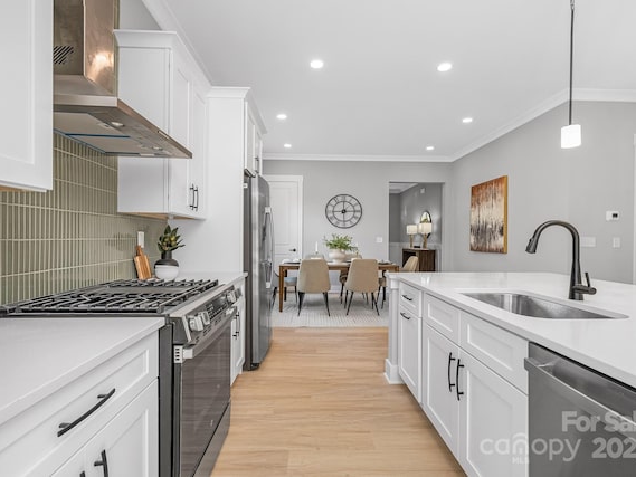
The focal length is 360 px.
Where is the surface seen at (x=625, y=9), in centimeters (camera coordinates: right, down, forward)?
(218, -162, 255)

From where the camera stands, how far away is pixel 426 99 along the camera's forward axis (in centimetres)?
427

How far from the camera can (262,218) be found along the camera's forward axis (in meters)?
3.23

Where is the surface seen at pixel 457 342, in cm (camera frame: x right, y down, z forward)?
(63, 46, 162)

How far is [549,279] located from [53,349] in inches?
107

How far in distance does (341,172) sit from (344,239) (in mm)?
1790

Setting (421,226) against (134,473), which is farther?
(421,226)

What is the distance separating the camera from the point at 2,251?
131 centimetres

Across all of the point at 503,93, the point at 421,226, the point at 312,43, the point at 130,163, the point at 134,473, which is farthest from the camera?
the point at 421,226

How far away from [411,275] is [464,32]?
1.96m

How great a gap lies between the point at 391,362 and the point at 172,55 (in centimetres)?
255

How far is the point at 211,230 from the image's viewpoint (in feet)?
9.35

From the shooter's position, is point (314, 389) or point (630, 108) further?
point (630, 108)

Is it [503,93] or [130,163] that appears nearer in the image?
[130,163]

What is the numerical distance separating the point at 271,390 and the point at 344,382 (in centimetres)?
57

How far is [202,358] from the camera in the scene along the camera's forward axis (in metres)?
1.51

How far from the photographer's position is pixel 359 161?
23.5ft

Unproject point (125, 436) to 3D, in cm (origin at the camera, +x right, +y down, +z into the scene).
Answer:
(-54, 56, 102)

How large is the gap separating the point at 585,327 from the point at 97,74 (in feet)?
6.45

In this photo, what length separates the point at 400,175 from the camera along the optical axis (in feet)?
23.8

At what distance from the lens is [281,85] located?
386cm

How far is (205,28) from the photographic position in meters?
2.82

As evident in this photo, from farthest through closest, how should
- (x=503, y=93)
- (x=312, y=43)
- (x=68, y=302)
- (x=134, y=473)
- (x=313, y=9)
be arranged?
(x=503, y=93)
(x=312, y=43)
(x=313, y=9)
(x=68, y=302)
(x=134, y=473)
